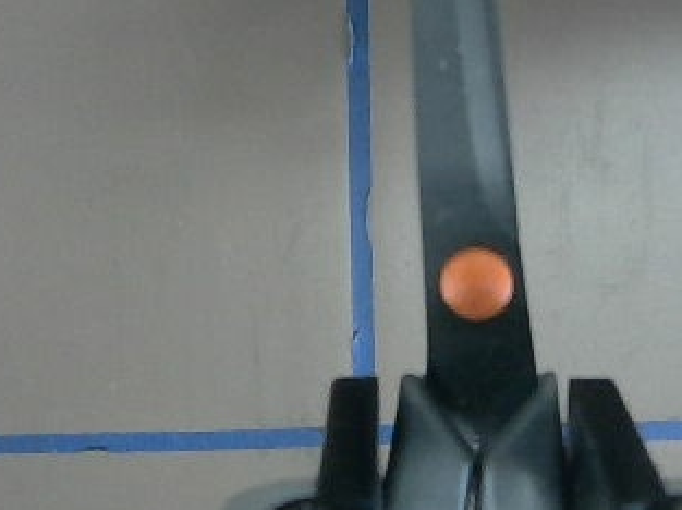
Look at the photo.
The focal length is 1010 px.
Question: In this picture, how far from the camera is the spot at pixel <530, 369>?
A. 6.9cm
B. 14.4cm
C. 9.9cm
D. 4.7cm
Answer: B.

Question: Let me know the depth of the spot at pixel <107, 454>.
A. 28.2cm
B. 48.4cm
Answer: B.

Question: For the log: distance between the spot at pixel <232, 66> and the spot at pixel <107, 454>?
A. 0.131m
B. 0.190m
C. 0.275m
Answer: B.

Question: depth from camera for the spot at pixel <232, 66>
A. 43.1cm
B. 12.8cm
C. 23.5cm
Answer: A.

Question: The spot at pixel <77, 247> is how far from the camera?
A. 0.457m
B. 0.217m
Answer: A.

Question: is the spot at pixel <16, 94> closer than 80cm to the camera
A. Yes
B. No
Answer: A.

